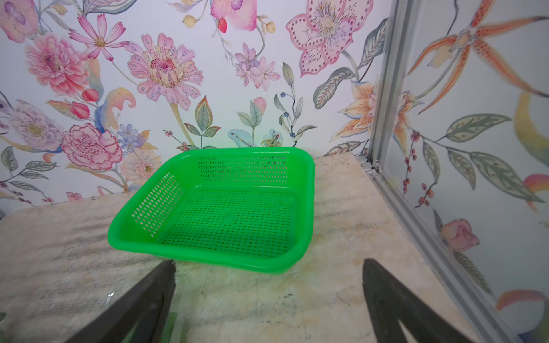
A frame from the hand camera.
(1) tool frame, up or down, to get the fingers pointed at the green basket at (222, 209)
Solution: down
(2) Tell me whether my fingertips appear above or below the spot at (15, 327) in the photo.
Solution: above
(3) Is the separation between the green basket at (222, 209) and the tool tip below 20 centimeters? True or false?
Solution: false
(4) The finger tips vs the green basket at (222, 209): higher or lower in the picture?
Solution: lower
